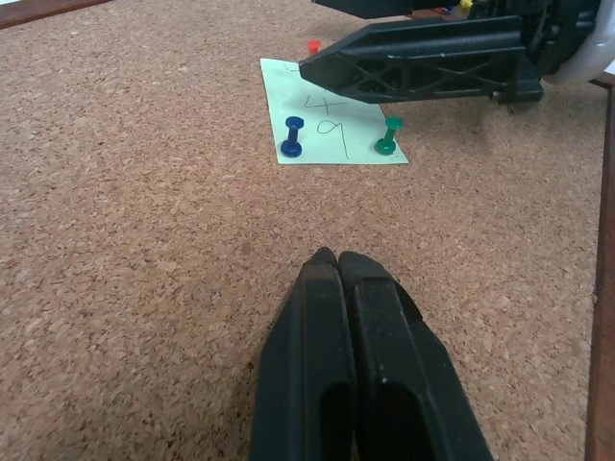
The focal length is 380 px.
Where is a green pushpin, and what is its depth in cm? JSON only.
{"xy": [385, 146], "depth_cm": 14.8}
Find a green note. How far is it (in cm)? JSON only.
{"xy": [340, 133], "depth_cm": 15.3}
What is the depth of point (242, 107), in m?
0.16
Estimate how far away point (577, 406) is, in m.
0.09
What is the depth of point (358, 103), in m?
0.17
